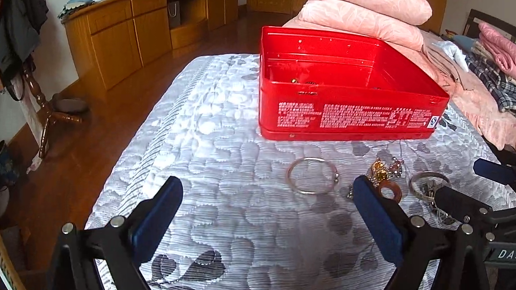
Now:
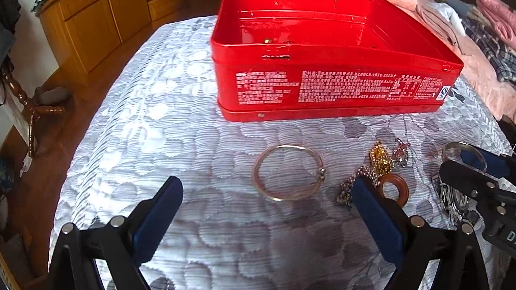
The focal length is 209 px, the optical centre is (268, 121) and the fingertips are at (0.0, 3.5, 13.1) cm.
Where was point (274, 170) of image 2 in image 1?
[301, 174]
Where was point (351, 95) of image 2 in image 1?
[358, 123]
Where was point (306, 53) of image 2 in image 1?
[329, 92]
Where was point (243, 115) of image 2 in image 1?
[278, 134]
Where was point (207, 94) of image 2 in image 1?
[247, 119]
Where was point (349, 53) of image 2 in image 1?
[360, 93]
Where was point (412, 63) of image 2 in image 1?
[409, 100]
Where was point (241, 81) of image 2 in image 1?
[282, 109]
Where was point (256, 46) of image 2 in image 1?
[295, 84]
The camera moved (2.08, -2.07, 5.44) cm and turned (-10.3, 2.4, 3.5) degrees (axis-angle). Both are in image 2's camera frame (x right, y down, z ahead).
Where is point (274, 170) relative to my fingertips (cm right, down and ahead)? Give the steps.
Match in image 1: (301, 174)
Lens distortion: small
Without the rotation = (301, 174) rotated by (10.3, -2.4, -3.5) degrees = (293, 133)
Disparity in y = 133 - 170 = -37 px
Pixels from centre = 133 - 121 = 12 px
Depth = (focal length * move down - pixels from centre * move ahead) / disparity = (209 * (-2.07) - 12 * 5.44) / (-37) = (-432.63 - 65.28) / (-37) = -497.91 / (-37) = 13.5 cm
Right of the camera = (x - centre x) * depth / focal length = (274 - 268) * 13.5 / 209 = 0.4 cm
Down from the camera = (y - centre y) * depth / focal length = (170 - 121) * 13.5 / 209 = 3.2 cm
Offset = (right, down, depth) - fingertips = (0.4, 3.2, 13.5) - (0.0, 3.5, 13.1) = (0.4, -0.3, 0.4) cm
Would closing now pinch that exact spot? yes
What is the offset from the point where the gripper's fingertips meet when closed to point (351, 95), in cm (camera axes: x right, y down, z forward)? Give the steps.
Match in image 1: (358, 123)
Lens distortion: too large to triangulate
Depth ≈ 15.5 cm
Right of the camera ≈ 6.6 cm
Down from the camera ≈ -2.1 cm
Offset = (right, down, depth) - fingertips = (6.6, -2.1, 15.5) - (0.0, 3.5, 13.1) = (6.6, -5.6, 2.4) cm
Would closing now pinch that exact spot? no
